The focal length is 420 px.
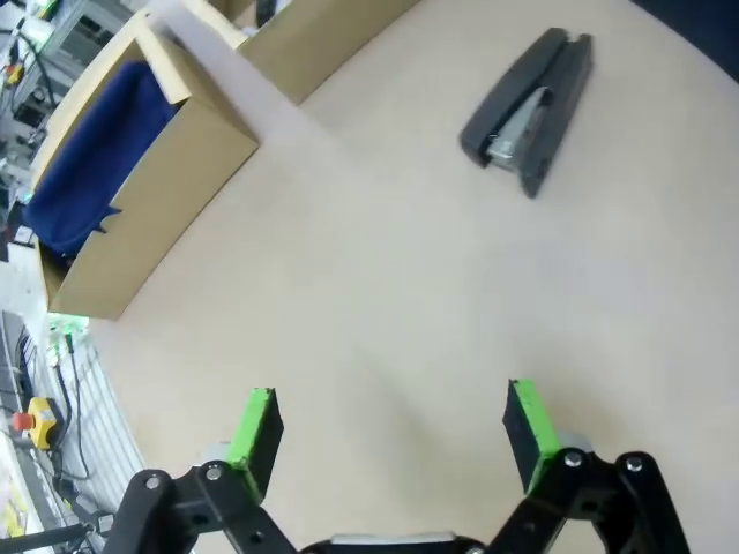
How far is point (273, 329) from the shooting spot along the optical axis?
30.2 cm

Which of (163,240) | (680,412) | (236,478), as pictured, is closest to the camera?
(236,478)

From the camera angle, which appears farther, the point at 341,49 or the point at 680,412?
the point at 341,49

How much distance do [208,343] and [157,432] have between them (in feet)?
0.36

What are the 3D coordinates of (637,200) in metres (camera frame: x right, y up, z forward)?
(0.166, 0.053, 0.218)

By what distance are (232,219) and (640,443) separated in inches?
13.42

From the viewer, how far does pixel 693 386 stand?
189mm

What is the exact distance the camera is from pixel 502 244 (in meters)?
0.25

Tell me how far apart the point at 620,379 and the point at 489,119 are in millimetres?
173

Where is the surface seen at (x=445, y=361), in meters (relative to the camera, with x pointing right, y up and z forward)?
(0.046, -0.047, 0.251)

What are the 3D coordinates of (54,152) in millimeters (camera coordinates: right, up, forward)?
(-359, 151, 362)

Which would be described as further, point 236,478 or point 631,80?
point 631,80

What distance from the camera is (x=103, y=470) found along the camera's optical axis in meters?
0.56

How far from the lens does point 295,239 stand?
0.31 m

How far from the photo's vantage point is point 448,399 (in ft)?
0.81

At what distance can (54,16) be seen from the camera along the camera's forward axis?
1.35 metres

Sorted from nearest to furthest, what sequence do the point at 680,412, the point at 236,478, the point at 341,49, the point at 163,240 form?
the point at 236,478 < the point at 680,412 < the point at 341,49 < the point at 163,240

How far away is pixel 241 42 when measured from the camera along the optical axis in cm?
25.2

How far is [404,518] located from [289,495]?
8.9 cm

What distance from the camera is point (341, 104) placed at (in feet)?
1.02

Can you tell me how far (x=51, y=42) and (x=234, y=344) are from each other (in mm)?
2001

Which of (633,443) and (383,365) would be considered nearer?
(633,443)

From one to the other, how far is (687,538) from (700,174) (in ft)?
0.77
